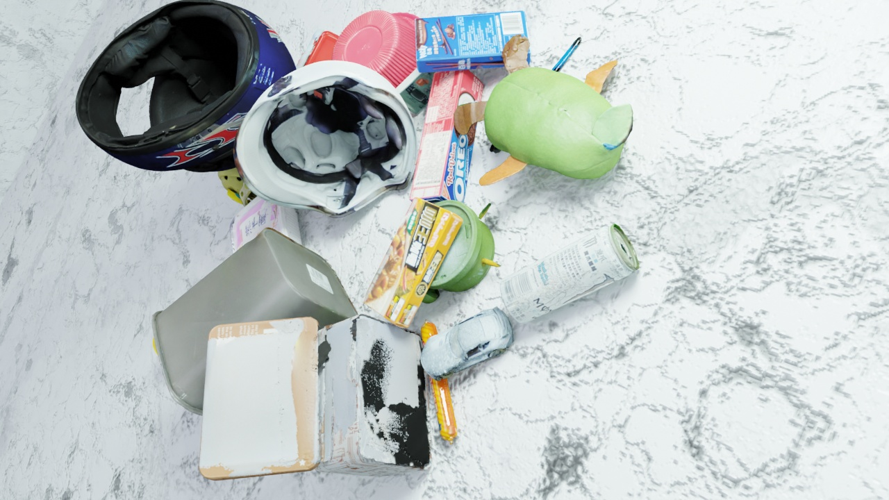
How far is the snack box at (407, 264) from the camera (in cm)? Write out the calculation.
Edges: (439, 206), (382, 317)
Real span ≈ 15.7 cm
Span in the image = sqrt((439 - 382)^2 + (317 - 206)^2) = 125 px
Focal length ≈ 640 px
Depth = focal length * real span / span in the image = 640 * 15.7 / 125 = 80.4 cm
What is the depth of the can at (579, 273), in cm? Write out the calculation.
Edges: (503, 303), (631, 243)
Real span ≈ 15.5 cm
Span in the image = sqrt((631 - 503)^2 + (303 - 243)^2) = 141 px
Depth = focal length * real span / span in the image = 640 * 15.5 / 141 = 70.4 cm
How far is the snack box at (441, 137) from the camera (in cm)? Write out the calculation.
Edges: (460, 70), (436, 201)
Real span ≈ 18.7 cm
Span in the image = sqrt((460 - 436)^2 + (201 - 70)^2) = 133 px
Depth = focal length * real span / span in the image = 640 * 18.7 / 133 = 90.0 cm
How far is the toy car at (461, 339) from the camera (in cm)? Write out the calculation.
Edges: (422, 366), (510, 323)
Real span ≈ 11.8 cm
Span in the image = sqrt((510 - 422)^2 + (366 - 323)^2) = 98 px
Depth = focal length * real span / span in the image = 640 * 11.8 / 98 = 77.1 cm
